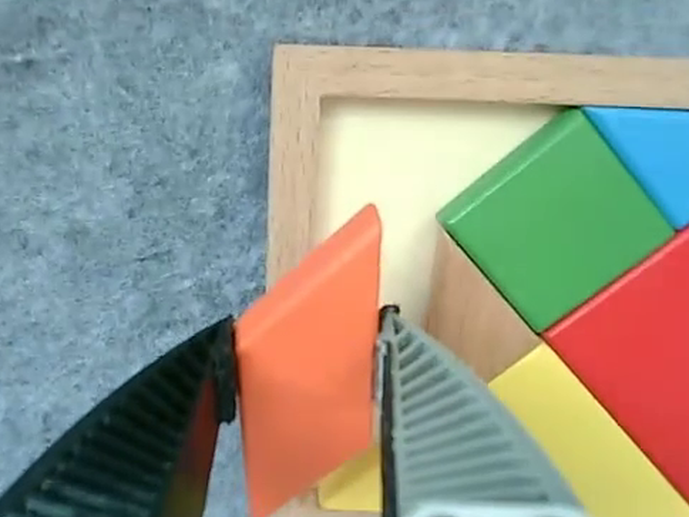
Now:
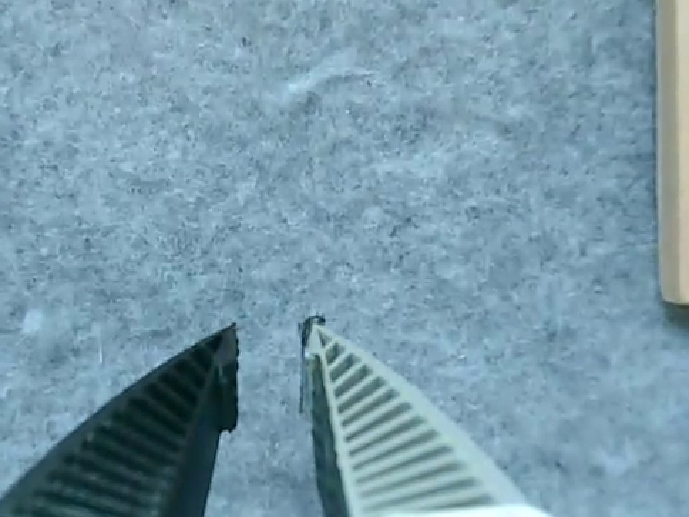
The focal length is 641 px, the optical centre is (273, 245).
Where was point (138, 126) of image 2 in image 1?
out of view
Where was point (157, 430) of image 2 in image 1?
on the gripper
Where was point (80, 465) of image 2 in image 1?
on the gripper
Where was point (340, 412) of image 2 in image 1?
on the gripper
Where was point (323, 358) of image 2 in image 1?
on the gripper
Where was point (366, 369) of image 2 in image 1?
on the gripper
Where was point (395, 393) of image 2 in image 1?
on the gripper
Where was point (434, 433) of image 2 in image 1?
on the gripper
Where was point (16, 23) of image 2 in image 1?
out of view
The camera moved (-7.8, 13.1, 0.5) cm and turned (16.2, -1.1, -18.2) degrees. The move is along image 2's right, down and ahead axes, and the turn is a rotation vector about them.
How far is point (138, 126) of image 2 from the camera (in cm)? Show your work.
Match in image 1: out of view, so can't triangulate
Depth by eye ≈ 15.1 cm
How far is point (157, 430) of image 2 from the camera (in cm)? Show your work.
Match in image 1: it moves with the camera, so can't triangulate
Depth by eye ≈ 9.9 cm
